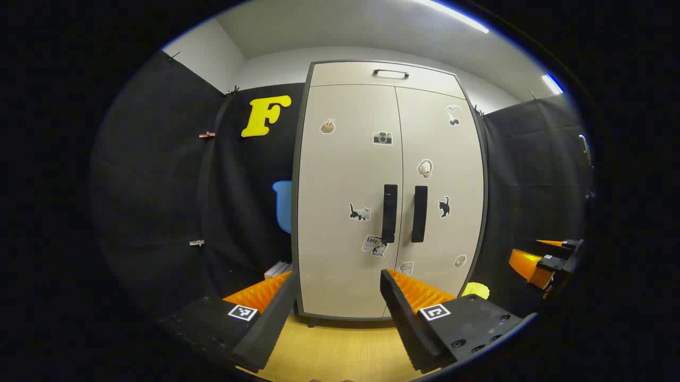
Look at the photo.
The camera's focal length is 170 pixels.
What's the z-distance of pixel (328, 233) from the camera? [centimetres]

40.3 cm or so.

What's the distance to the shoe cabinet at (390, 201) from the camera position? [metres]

The shoe cabinet at (390, 201) sits about 0.351 m away.

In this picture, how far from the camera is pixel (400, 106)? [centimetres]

I'd estimate 38.4 cm.

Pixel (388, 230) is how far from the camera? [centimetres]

Pixel (388, 230) sits about 35.4 cm away.

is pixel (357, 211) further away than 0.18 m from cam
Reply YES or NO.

YES

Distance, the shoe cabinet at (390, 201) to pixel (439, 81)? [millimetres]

My estimate is 490 mm.

